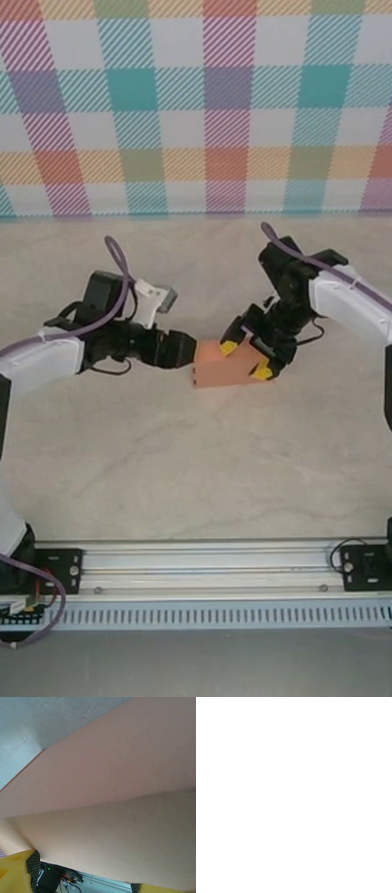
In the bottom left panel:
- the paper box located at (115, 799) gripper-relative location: 0.8 cm to the right; 5.2 cm up; 2.9 cm back
